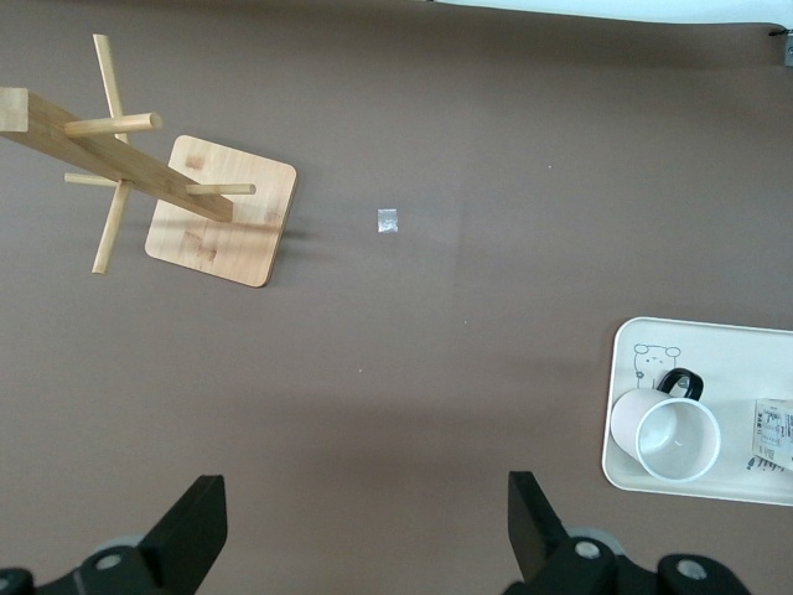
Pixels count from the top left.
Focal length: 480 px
Q1. With the camera turning rightward, would whatever is at the centre of the current view leave the shot later or earlier than the cup?
A1. Earlier

Q2. If the cup were knocked directly away from the wooden peg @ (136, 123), would it slide toward the right or left edge of the picture?
A2. Right

Q3. After mirroring the image left-to-right, is the black loop handle on the left or right side?
A3. Left

Q4. To start with the rightmost of the two items in the image, which should the arm pick up, the wooden peg or the black loop handle?
A4. The black loop handle

Q5. If the image centre were the origin and the x-axis pointed right, would the tray @ (745, 365)'s x value be positive or negative?
A5. Positive

Q6. Discarding the one that sits higher in the picture, which of the black loop handle or the wooden peg is kept?
A6. The black loop handle

